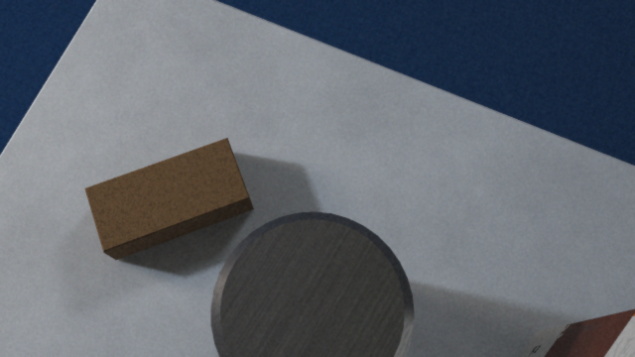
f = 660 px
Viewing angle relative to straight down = 17°
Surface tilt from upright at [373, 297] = 90°
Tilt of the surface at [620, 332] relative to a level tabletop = 90°
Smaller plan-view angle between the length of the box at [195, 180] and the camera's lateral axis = 21°
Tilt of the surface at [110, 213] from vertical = 90°
